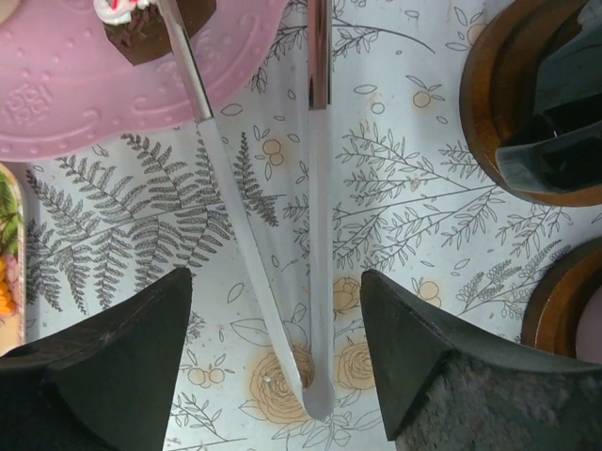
Q1. Camera-to-spot at (537, 232) range (inches)?
A1. The z-distance from the camera to the spot at (537, 232) is 8.5 inches.

Q2. Quick check: how far is the spot at (121, 188) from the spot at (389, 155) (inches)?
A2. The distance of the spot at (121, 188) from the spot at (389, 155) is about 5.3 inches.

Q3. How far is the spot at (440, 369) from me, looking through this camera (inches)?
A3. The distance between the lens and the spot at (440, 369) is 3.1 inches.

Q4. Range to the spot at (389, 155) (inches)?
A4. The distance between the lens and the spot at (389, 155) is 8.2 inches.

Q5. What's the 3D distance the spot at (371, 217) to the spot at (537, 232) (inches)?
A5. Measured in 3D, the distance from the spot at (371, 217) to the spot at (537, 232) is 3.4 inches.

Q6. Work out which of the spot at (121, 188) and the spot at (126, 387) is closer to the camera.
A6. In the depth comparison of the spot at (121, 188) and the spot at (126, 387), the closer one is the spot at (126, 387).

Q7. How far back from the lens is the spot at (120, 66) (inches)?
A7. Measured from the camera, the spot at (120, 66) is 7.5 inches away.

